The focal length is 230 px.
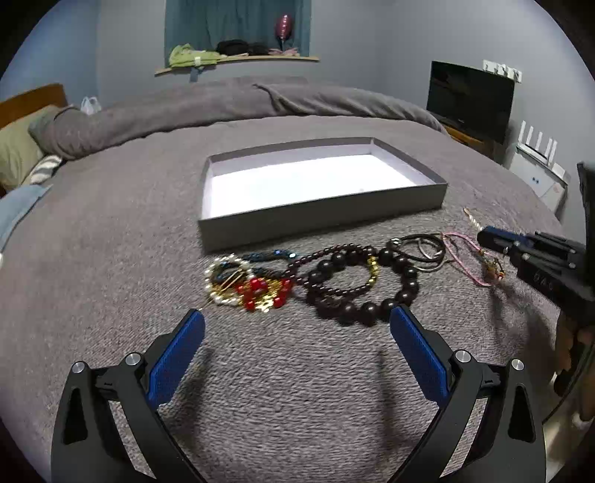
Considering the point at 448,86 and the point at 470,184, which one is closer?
the point at 470,184

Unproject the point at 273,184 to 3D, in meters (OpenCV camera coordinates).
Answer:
(-0.033, -0.082, 0.302)

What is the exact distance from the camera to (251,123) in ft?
1.992

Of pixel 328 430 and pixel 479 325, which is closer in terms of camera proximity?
pixel 328 430

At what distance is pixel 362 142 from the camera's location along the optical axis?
373 mm

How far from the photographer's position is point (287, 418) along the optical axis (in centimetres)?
9.7

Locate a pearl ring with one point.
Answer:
(223, 275)

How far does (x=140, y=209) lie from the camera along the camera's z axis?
26.3 centimetres

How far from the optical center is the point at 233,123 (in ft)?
2.047

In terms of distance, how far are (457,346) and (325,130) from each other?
55.3 centimetres

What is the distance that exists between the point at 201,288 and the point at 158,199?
198 mm

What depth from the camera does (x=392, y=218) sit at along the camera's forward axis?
23.8 centimetres

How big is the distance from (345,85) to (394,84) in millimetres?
557

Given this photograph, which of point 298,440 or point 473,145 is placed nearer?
point 298,440

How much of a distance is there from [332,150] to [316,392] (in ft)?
1.181

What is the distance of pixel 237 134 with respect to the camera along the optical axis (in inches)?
20.62

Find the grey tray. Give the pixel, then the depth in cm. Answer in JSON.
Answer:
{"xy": [319, 216], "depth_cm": 20.9}

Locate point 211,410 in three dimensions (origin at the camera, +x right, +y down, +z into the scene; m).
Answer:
(-0.048, 0.091, 0.095)

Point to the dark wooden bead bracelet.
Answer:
(356, 282)

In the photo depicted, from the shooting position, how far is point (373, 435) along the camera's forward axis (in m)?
0.086
